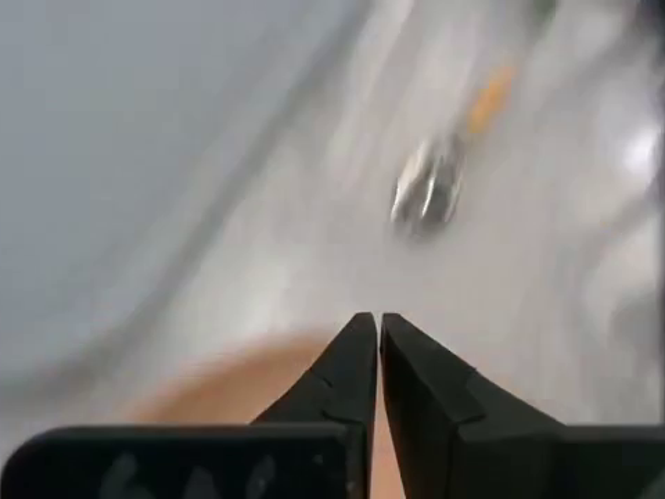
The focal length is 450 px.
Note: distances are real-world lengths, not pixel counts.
Please determine how far apart point (61, 376) and point (270, 351) are. Round it.
My estimate is 4 inches.
What's the distance from my viewpoint to point (373, 25)? Round it.
That's 16 inches.
How far off is point (61, 345) from whoever took this picture? Round it.
I'd estimate 9 inches.
distance from camera to point (61, 376)? Round it.
I'd say 9 inches.
Is it the case that point (270, 351) lies farther from the camera than point (399, 394)? (yes/no)
Yes
If I'm looking through this camera, how far away is point (342, 251)? Round it.
Around 12 inches.
Is it more than 5.8 inches from the camera to point (353, 392)? (yes/no)
No
